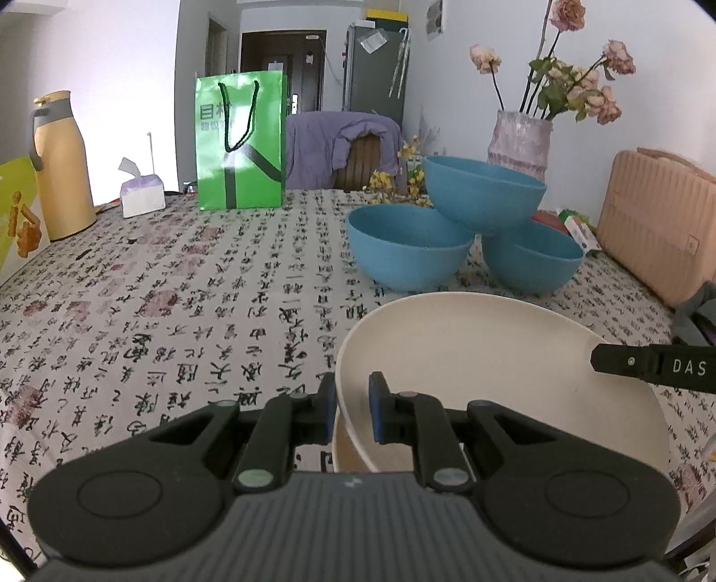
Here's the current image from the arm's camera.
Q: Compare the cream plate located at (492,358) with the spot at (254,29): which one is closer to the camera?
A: The cream plate located at (492,358)
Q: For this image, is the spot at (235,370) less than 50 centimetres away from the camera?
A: Yes
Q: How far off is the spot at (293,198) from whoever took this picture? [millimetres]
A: 726 millimetres
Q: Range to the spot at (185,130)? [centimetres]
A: 266 centimetres
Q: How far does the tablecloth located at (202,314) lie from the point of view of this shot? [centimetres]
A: 34 centimetres
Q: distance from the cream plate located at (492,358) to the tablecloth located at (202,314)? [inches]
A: 12 inches
